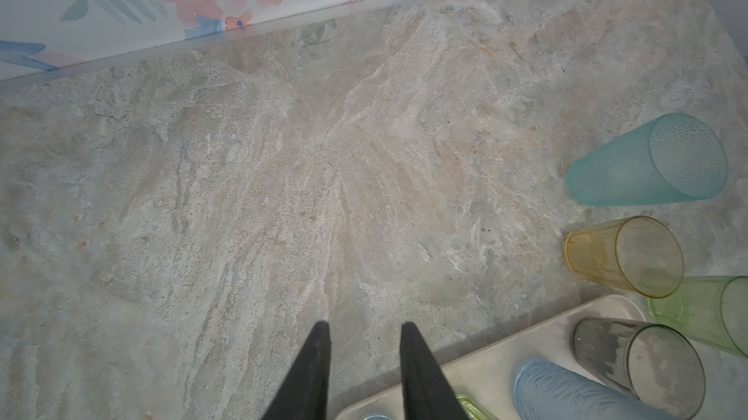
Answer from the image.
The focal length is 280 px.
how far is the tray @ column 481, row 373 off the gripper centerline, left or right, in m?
right: 0.125m

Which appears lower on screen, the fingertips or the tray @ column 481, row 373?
the tray @ column 481, row 373

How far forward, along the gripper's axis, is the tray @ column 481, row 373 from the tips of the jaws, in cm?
around 12.1cm

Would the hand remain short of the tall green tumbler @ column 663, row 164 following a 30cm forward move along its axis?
no

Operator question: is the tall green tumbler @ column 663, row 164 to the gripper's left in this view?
no

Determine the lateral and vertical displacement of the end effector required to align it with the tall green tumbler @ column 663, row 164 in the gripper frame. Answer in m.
right: 0.279m, down: 0.025m

